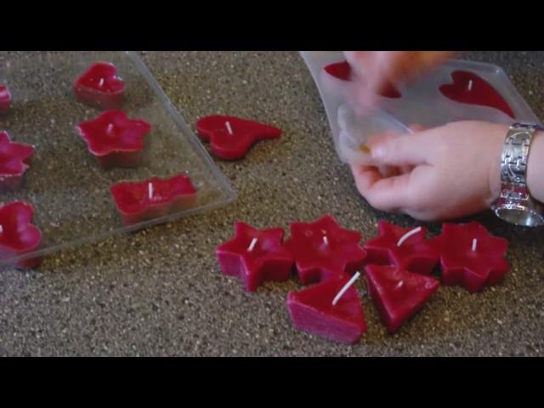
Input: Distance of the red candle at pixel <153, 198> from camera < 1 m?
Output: Yes
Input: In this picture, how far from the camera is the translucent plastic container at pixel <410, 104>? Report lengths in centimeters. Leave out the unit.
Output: 73.1
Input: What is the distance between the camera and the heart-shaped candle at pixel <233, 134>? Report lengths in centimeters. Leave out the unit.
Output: 71.1
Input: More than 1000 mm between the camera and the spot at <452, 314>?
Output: No
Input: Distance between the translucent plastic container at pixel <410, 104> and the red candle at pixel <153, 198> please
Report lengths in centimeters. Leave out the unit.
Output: 19.3
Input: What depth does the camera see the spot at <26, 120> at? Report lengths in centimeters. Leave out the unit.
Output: 71.1
